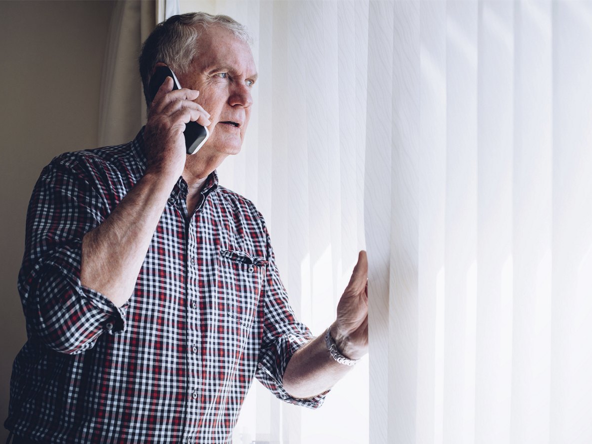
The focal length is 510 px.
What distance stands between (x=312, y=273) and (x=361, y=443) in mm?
374

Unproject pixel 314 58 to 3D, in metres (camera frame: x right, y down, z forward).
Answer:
(0.04, -0.36, 1.14)

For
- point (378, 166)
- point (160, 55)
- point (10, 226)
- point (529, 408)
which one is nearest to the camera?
point (529, 408)

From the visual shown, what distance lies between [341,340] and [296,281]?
0.86ft

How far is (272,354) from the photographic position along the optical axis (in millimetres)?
1251

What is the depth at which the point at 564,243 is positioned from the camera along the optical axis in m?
0.67

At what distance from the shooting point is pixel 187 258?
1170 millimetres

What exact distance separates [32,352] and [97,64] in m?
1.42

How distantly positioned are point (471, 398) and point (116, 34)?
1781 millimetres

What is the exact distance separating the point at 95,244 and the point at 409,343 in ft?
1.90

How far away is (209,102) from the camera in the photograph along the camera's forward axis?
123 cm

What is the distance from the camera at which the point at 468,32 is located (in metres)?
0.79

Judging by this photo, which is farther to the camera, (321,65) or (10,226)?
(10,226)

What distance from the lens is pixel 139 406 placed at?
3.43 ft

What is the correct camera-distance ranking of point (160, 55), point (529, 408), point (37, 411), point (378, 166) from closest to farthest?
point (529, 408) < point (378, 166) < point (37, 411) < point (160, 55)

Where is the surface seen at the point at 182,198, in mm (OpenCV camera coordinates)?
(-271, -57, 1232)

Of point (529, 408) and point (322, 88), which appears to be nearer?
point (529, 408)

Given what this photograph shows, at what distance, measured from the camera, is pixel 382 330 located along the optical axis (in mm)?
854

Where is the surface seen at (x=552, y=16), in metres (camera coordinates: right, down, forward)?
(0.35, -0.28, 0.70)

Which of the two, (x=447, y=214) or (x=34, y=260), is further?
(x=34, y=260)

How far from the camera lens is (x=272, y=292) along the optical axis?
4.26ft

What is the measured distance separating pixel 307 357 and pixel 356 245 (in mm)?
294

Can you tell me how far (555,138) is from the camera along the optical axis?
0.68 m
